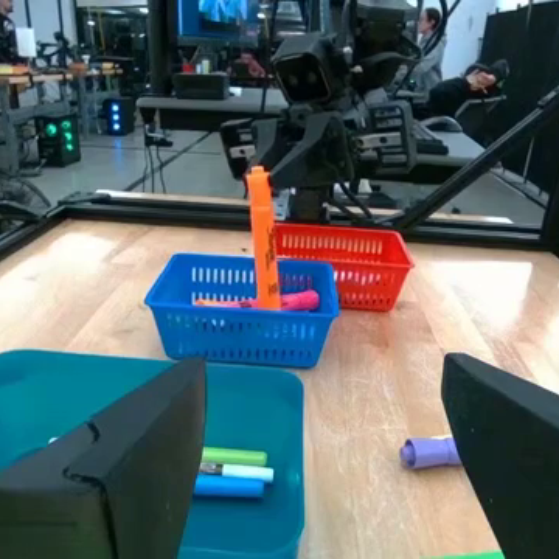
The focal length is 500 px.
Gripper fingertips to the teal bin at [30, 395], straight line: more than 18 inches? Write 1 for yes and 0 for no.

0

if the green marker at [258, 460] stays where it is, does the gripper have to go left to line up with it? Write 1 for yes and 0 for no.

1

